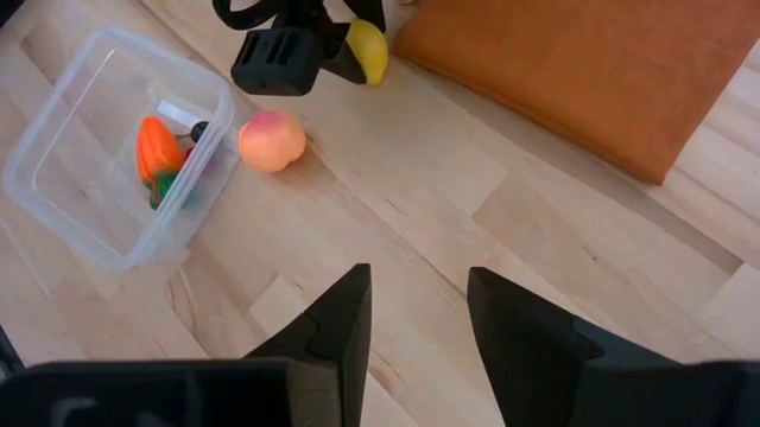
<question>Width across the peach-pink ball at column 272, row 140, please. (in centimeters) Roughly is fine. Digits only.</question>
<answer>5</answer>
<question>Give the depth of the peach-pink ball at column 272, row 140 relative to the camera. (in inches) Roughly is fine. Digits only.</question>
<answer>12</answer>
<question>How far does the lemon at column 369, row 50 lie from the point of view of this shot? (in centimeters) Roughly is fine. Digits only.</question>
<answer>31</answer>
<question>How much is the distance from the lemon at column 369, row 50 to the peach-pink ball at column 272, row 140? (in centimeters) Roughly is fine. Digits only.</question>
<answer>11</answer>
